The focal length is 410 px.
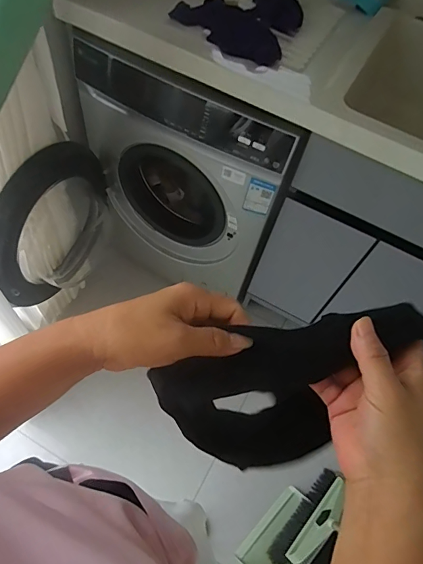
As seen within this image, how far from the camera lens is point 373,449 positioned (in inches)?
10.83

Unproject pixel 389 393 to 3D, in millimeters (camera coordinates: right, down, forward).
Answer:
(117, 74, 275)

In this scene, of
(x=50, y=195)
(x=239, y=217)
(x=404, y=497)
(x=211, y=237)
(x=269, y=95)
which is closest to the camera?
(x=404, y=497)

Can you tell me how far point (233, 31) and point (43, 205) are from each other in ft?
1.931

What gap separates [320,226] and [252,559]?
965 millimetres

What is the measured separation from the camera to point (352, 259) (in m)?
1.075

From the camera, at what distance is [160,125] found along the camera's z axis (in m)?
1.007

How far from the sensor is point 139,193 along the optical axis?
133.3cm

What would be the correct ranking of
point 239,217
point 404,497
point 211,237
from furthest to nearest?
point 211,237 > point 239,217 > point 404,497

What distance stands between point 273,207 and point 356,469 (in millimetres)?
855

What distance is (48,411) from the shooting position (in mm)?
1349

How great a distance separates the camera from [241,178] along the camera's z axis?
3.339 feet

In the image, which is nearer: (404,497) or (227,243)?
(404,497)

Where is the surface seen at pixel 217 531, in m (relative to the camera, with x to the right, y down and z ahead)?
(0.017, 0.754, 1.204)

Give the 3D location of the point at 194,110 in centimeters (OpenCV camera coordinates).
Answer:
(-5.1, -48.3, 118.6)

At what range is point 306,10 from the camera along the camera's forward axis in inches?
40.55

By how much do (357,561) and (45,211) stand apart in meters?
0.949

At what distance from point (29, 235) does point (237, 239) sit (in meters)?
0.571

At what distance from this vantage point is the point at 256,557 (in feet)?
3.830

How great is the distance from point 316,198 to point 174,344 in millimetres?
824

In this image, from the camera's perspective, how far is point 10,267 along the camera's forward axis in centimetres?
101.0

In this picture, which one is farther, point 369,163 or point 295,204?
point 295,204

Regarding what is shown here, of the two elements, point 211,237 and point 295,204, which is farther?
point 211,237
